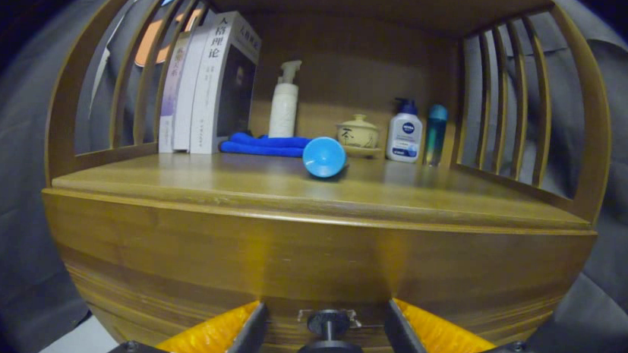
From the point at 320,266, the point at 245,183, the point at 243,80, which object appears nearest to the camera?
the point at 320,266

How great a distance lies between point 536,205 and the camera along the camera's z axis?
0.160 metres

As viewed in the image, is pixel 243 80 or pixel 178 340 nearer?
pixel 178 340

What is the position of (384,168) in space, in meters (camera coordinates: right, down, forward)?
(0.084, -0.012, 0.287)

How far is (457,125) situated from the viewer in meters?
0.436

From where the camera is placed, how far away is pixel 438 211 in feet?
0.376

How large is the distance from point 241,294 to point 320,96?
16.43 inches

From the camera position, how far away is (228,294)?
123mm

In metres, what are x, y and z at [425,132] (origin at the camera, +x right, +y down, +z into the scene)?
(0.222, -0.109, 0.453)

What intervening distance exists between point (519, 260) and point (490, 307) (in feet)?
0.167

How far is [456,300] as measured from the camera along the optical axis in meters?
0.120

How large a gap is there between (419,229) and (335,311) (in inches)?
2.86

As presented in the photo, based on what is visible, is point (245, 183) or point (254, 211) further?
point (245, 183)

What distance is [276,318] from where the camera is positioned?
126 millimetres

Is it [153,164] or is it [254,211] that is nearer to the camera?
[254,211]

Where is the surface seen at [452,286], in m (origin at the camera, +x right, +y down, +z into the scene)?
(0.085, 0.075, 0.117)

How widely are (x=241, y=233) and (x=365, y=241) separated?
61mm

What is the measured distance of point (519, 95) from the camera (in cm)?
24.2

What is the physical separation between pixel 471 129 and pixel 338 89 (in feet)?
0.890

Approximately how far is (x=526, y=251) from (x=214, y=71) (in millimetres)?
408

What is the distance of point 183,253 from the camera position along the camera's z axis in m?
0.118

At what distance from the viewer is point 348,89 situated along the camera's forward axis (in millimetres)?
443

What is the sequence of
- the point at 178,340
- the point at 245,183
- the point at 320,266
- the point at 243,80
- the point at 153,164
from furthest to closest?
the point at 243,80 → the point at 153,164 → the point at 245,183 → the point at 320,266 → the point at 178,340
